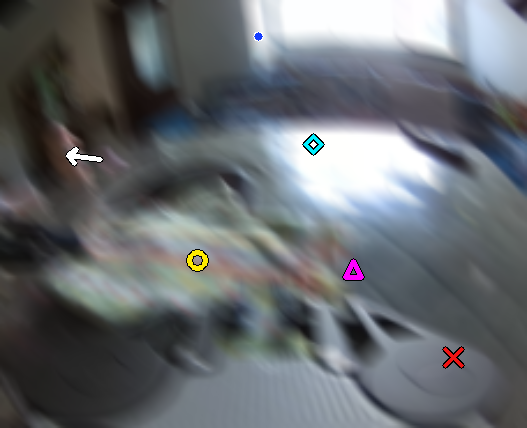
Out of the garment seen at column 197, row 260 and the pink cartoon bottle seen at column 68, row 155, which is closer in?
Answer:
The garment, it seems.
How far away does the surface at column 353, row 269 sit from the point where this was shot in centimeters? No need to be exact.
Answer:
It's 20cm away.
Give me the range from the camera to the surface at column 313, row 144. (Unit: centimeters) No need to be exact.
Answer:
The depth is 45cm.
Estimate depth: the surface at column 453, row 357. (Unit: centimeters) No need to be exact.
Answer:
Looks like 4cm.
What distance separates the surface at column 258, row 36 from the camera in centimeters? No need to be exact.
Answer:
I'd say 170cm.
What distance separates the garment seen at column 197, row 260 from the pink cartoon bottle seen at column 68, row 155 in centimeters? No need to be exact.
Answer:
~59cm
